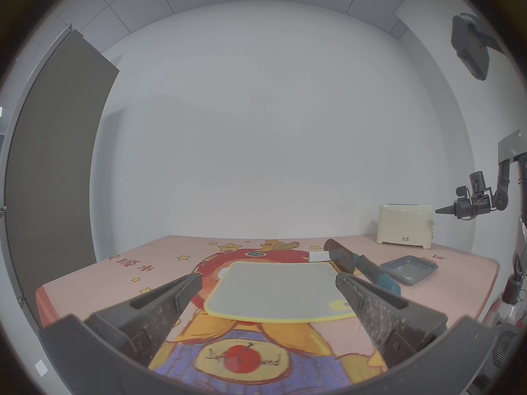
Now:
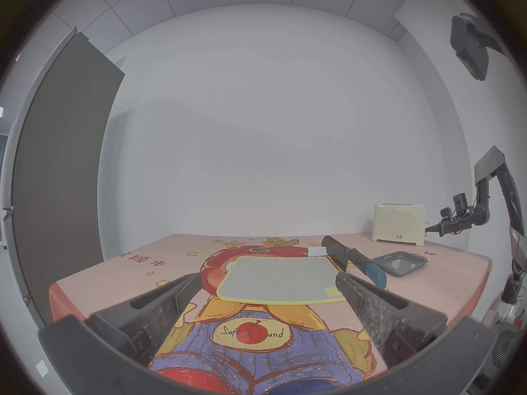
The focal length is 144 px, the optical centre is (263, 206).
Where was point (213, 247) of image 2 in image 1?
[207, 251]
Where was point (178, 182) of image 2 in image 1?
[172, 181]
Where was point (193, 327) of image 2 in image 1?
[175, 348]
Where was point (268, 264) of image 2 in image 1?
[265, 271]
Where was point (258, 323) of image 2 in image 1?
[250, 346]
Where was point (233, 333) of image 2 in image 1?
[220, 358]
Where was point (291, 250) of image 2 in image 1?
[291, 254]
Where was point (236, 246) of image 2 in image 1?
[232, 249]
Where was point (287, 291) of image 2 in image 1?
[285, 305]
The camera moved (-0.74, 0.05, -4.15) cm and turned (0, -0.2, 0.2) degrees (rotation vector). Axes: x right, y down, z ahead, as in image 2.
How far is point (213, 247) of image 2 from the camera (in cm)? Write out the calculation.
Same point in image 1: (207, 251)
Lens distortion: small
With the camera's turn undone = (207, 251) rotated by (0, 0.2, -0.2) degrees = (208, 251)
Parallax in x = 208 − 213 = -5 px, too small to triangulate
Depth ≈ 49.0 cm
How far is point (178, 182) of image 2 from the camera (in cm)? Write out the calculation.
Same point in image 1: (172, 181)
Lens distortion: too large to triangulate
Depth ≈ 64.8 cm
